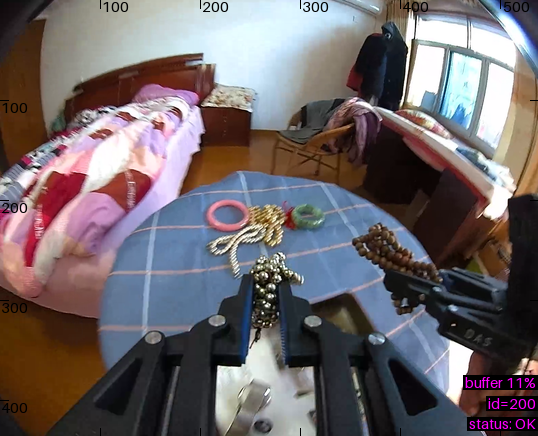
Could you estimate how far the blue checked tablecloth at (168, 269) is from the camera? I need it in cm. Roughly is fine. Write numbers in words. Twenty-eight centimetres
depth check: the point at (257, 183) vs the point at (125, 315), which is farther The point at (257, 183)
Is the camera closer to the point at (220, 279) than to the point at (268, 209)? Yes
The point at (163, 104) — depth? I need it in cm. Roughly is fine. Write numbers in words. One hundred thirty-four centimetres
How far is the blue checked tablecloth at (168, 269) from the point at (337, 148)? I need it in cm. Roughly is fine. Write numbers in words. One hundred twenty-five centimetres
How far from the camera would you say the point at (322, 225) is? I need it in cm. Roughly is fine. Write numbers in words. Forty centimetres
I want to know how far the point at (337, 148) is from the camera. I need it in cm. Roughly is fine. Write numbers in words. One hundred twenty-five centimetres
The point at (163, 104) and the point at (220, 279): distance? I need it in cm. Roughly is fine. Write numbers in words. One hundred sixty-six centimetres
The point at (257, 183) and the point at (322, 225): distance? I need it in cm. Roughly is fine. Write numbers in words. Eighteen centimetres
